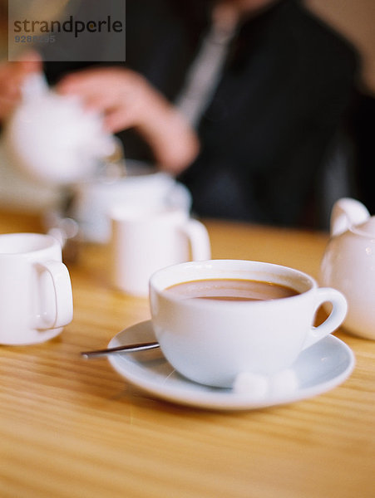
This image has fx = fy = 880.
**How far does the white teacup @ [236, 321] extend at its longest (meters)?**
Roughly 0.118 meters at its longest.

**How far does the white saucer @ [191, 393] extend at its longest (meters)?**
Roughly 0.149 meters at its longest.

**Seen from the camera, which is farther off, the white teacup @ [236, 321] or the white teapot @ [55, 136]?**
The white teapot, I'd say.

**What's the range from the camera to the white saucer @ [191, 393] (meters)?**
0.527 meters or so.

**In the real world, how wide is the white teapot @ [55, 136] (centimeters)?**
About 10.5 centimeters across.

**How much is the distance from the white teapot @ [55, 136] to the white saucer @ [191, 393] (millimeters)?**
Roughly 430 millimeters in a straight line.

